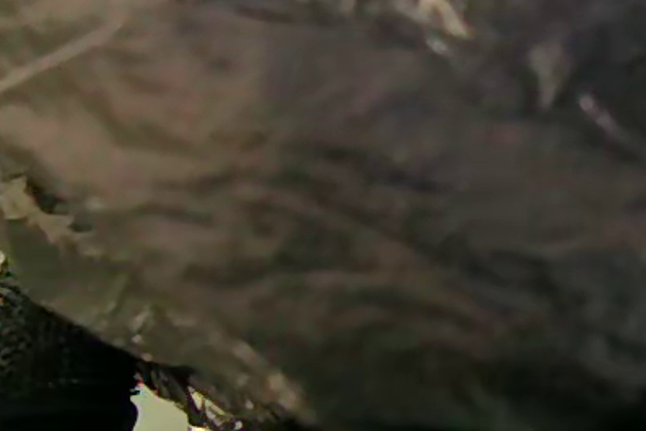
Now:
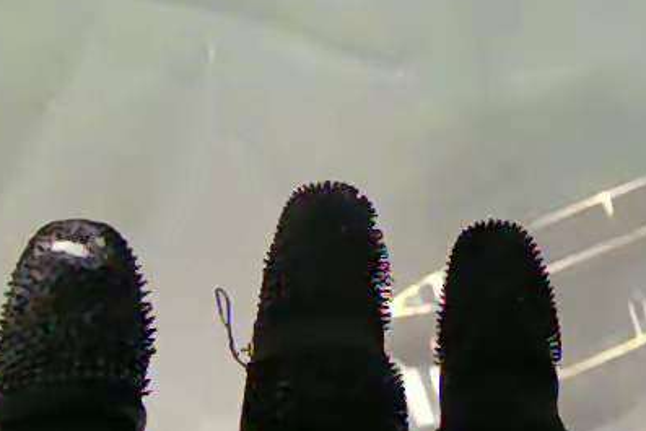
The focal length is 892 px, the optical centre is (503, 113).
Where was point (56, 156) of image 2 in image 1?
out of view
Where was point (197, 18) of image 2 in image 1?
out of view
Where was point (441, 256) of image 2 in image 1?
out of view
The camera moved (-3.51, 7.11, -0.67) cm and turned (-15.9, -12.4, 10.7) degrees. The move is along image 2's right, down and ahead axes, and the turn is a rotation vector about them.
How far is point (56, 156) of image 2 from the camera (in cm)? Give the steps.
Match in image 1: out of view, so can't triangulate
Depth ≈ 50.8 cm
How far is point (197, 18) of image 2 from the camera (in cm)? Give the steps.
Match in image 1: out of view, so can't triangulate
Depth ≈ 53.8 cm
